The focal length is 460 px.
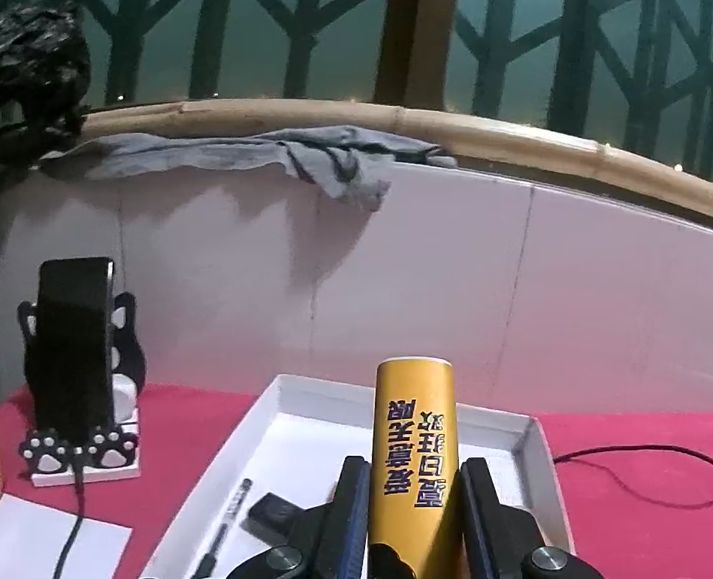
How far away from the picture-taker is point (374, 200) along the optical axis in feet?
1.28

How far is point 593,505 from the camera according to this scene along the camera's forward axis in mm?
337

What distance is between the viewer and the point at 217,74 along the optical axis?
0.57m

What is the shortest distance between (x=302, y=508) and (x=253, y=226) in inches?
9.74

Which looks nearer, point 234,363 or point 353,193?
point 353,193

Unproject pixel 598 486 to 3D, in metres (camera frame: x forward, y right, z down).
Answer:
(0.362, 0.225, 0.180)

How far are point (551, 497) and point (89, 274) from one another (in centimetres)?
42.1

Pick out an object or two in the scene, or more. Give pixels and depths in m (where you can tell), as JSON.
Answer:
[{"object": "white tray", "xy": [539, 442], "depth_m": 0.368}, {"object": "black charger plug", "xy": [272, 514], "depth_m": 0.284}, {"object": "pen", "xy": [223, 525], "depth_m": 0.289}, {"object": "yellow lighter", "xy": [415, 472], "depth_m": 0.107}, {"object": "paw-print stand", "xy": [116, 449], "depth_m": 0.315}, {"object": "black cable", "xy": [643, 448]}]

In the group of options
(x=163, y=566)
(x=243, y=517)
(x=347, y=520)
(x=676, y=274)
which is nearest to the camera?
(x=347, y=520)

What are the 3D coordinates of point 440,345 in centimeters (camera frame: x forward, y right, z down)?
(45.7, 8.4, 5.5)

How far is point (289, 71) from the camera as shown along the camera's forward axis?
0.58 metres

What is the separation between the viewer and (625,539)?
0.29 metres

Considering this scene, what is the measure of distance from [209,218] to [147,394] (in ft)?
0.62

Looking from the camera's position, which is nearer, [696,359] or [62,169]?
[62,169]

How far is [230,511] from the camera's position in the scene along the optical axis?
0.30 meters

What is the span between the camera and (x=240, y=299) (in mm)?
436

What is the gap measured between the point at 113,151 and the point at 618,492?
22.61 inches

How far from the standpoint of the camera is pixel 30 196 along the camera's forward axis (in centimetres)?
39.1
